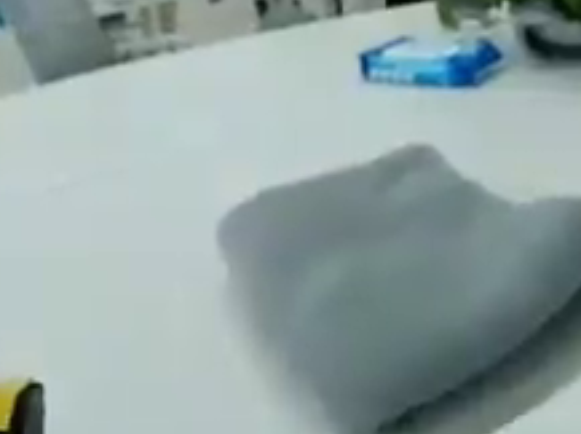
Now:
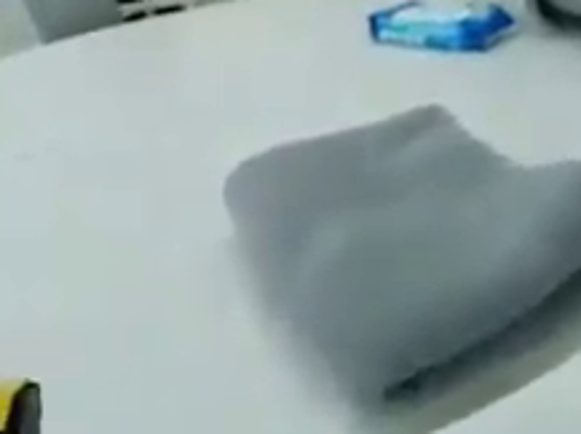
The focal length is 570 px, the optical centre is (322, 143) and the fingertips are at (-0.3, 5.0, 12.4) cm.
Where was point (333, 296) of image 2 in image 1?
[326, 335]
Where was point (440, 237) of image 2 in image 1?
[430, 274]
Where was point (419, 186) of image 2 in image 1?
[409, 224]
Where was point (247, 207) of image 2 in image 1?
[240, 250]
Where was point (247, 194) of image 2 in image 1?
[240, 236]
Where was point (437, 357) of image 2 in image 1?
[430, 393]
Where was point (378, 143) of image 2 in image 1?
[368, 183]
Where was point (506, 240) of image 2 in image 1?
[495, 276]
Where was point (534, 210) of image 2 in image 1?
[522, 246]
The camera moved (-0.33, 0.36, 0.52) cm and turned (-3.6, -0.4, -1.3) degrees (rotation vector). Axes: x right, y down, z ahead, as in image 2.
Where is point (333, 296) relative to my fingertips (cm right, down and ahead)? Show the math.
Match in image 1: (326, 335)
Lens distortion: small
Without the rotation = (326, 335) rotated by (3.6, 0.4, 1.3) degrees = (326, 296)
Disparity in x = 326 - 333 = -7 px, too small to triangulate
Depth ≈ 24.1 cm
Right of the camera = (x - centre x) × depth / focal length = (333 - 322) × 24.1 / 570 = 0.5 cm
Down from the camera = (y - centre y) × depth / focal length = (296 - 143) × 24.1 / 570 = 6.5 cm
From the fingertips = (right, down, depth) - fingertips = (0.5, 6.5, 24.1) - (-0.3, 5.0, 12.4) = (0.8, 1.5, 11.7) cm
Between the fingers? no
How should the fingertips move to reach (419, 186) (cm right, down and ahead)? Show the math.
Match in image 1: (409, 224)
Lens distortion: small
Without the rotation = (409, 224) rotated by (3.6, 0.4, 1.3) degrees = (411, 190)
Disparity in x = 411 - 419 = -8 px, too small to triangulate
Depth ≈ 30.7 cm
Right of the camera = (x - centre x) × depth / focal length = (419 - 322) × 30.7 / 570 = 5.2 cm
Down from the camera = (y - centre y) × depth / focal length = (186 - 143) × 30.7 / 570 = 2.3 cm
From the fingertips = (right, down, depth) - fingertips = (5.2, 2.3, 30.7) - (-0.3, 5.0, 12.4) = (5.5, -2.7, 18.3) cm
Between the fingers? no
